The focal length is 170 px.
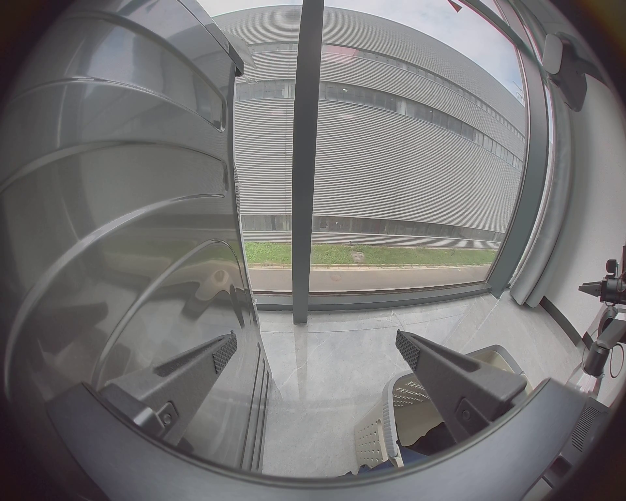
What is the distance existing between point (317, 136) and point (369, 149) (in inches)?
8.08

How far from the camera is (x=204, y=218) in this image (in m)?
0.161

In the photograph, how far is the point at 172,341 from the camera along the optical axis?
0.104 m

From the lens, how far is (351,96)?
48.1cm

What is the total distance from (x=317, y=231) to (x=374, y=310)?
1.694 ft

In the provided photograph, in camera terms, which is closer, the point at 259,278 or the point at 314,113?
the point at 314,113

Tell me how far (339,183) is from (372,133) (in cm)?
23.6

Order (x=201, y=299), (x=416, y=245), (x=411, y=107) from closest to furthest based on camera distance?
1. (x=201, y=299)
2. (x=411, y=107)
3. (x=416, y=245)

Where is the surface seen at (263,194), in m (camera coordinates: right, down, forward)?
(-0.186, -0.210, 0.617)

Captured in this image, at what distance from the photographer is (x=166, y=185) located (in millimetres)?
100

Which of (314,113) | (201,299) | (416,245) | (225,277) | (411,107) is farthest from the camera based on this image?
(416,245)

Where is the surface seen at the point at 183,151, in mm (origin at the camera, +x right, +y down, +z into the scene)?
(-111, -85, 112)

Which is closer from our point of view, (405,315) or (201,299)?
(201,299)

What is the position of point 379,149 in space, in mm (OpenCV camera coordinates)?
(264, -396, 580)

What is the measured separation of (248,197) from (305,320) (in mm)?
588

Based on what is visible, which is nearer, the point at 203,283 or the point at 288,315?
the point at 203,283

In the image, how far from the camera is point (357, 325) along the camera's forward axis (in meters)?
0.758

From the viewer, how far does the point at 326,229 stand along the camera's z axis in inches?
28.60

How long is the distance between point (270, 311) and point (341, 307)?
14.02 inches

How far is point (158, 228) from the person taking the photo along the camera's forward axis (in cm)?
9.7

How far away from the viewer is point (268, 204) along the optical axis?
2.084 feet

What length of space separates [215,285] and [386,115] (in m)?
0.765

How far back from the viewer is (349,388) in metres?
0.493
